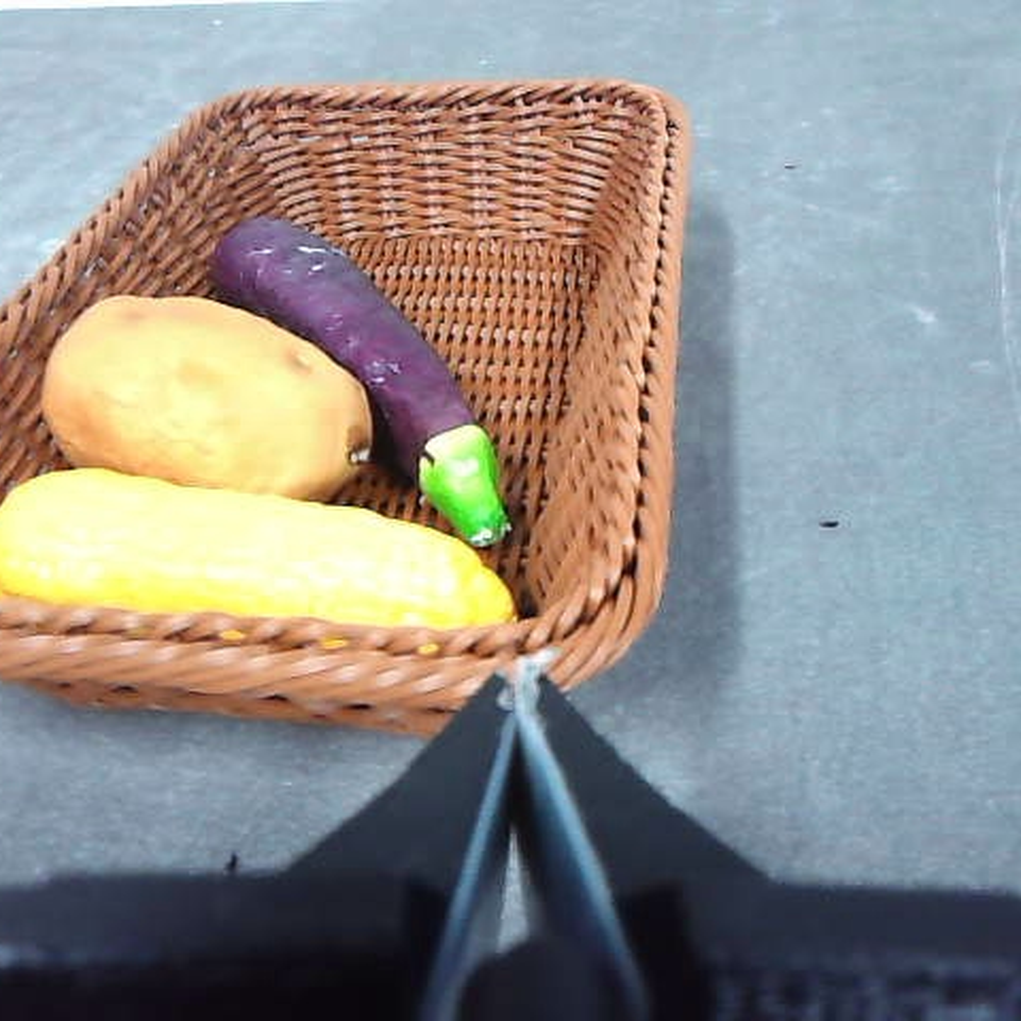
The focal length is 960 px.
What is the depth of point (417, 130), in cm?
38.1
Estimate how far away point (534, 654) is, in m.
0.176
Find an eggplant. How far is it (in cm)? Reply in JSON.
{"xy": [356, 339], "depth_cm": 27.9}
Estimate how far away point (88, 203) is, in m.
0.463
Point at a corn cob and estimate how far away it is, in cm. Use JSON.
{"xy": [239, 556], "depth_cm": 21.7}
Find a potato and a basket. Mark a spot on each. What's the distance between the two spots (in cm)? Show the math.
Potato: at (198, 398), depth ≈ 23.8 cm
Basket: at (651, 424), depth ≈ 22.4 cm
Offset in the image plane ≈ 11.1 cm
Depth offset = 23.8 − 22.4 = 1.4 cm
Distance = √(offset in the image plane² + depth offset²) = √(11.1² + 1.4²) = 11.2 cm
